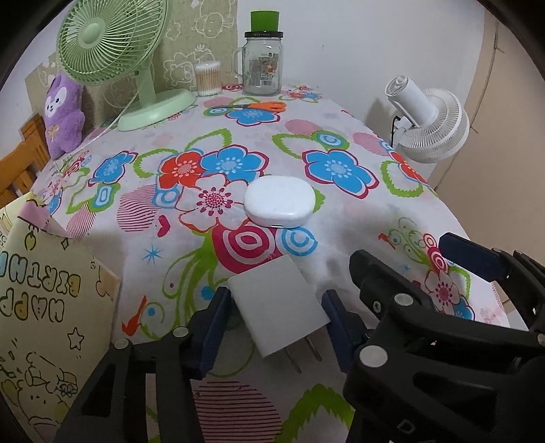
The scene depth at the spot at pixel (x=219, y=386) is nine centimetres.
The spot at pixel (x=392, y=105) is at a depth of fifty-six centimetres.
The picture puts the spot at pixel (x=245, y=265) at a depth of fourteen centimetres.
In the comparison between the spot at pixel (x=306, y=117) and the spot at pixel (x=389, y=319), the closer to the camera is the spot at pixel (x=389, y=319).
